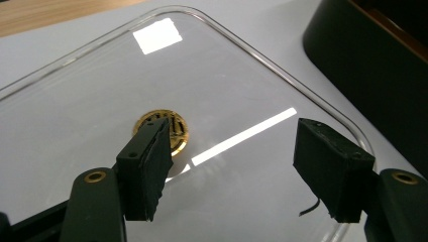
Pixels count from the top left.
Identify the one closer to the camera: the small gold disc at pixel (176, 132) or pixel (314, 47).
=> the small gold disc at pixel (176, 132)
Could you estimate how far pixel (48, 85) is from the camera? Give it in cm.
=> 18.4 cm
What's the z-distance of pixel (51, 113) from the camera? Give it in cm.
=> 17.3 cm
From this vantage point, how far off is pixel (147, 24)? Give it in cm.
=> 22.5 cm
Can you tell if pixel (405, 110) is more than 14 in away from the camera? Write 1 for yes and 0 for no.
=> 0
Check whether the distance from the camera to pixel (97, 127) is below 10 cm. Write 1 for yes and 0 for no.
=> 0
